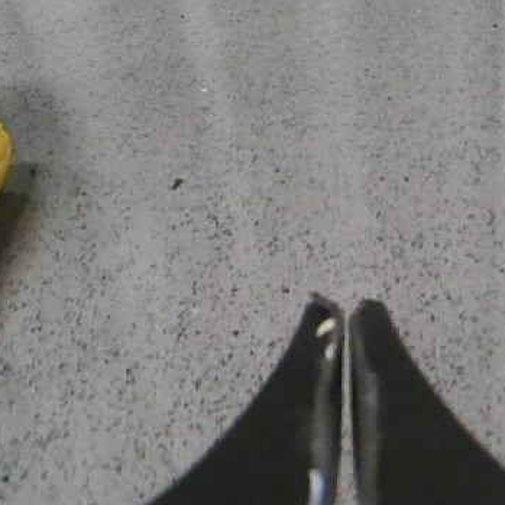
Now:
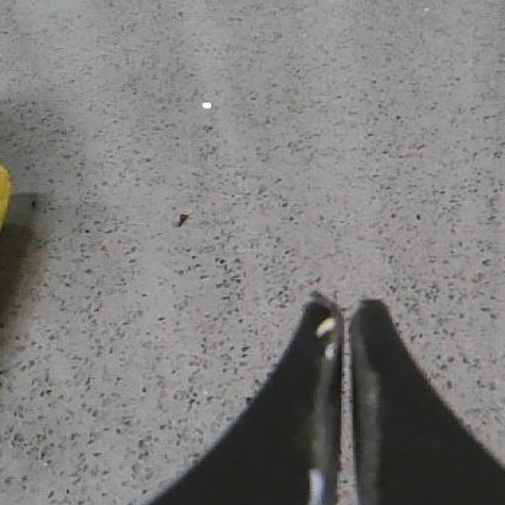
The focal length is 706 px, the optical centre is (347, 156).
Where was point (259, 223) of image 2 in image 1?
[252, 186]
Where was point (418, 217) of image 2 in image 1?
[406, 180]
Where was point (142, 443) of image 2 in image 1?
[129, 371]
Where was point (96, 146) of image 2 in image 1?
[95, 124]
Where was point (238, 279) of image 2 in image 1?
[229, 233]
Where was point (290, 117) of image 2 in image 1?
[284, 99]
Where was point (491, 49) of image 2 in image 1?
[479, 43]
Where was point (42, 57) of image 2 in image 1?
[48, 52]
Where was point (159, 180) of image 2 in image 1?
[156, 151]
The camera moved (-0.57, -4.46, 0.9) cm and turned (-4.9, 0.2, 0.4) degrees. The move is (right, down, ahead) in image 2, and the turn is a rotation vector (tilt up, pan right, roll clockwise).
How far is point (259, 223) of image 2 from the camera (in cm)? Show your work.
In image 1: (252, 186)
Lens distortion: small
Without the rotation = (252, 186) rotated by (4.9, -0.2, -0.4) degrees = (249, 126)
Shift in y = 126 - 223 = -97 px
Pixels from centre = 126 - 156 = -30 px
Depth = (focal length * move down - pixels from centre * move ahead) / shift = (706 * (-4.46) - (-30) * 0.9) / (-97) = (-3148.76 - (-27)) / (-97) = -3121.76 / (-97) = 32.2 cm
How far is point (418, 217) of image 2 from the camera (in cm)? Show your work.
In image 1: (406, 180)
Lens distortion: small
Without the rotation = (406, 180) rotated by (4.9, -0.2, -0.4) degrees = (404, 119)
Shift in y = 119 - 217 = -98 px
Pixels from centre = 119 - 156 = -37 px
Depth = (focal length * move down - pixels from centre * move ahead) / shift = (706 * (-4.46) - (-37) * 0.9) / (-98) = (-3148.76 - (-33.3)) / (-98) = -3115.46 / (-98) = 31.8 cm
